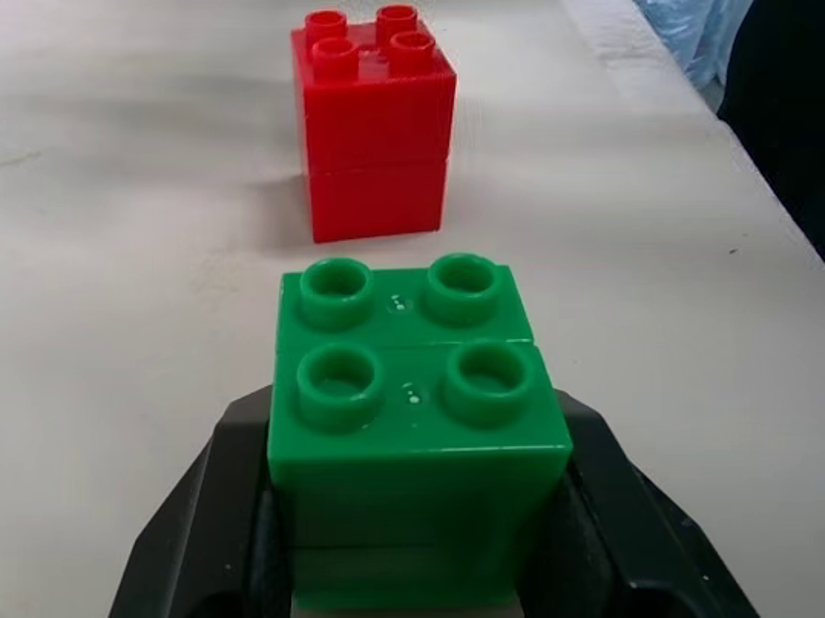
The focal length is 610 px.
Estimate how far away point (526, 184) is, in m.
0.16
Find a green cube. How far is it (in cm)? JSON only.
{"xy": [420, 448], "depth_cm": 6.4}
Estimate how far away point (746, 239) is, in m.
0.14
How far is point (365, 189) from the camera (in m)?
0.13
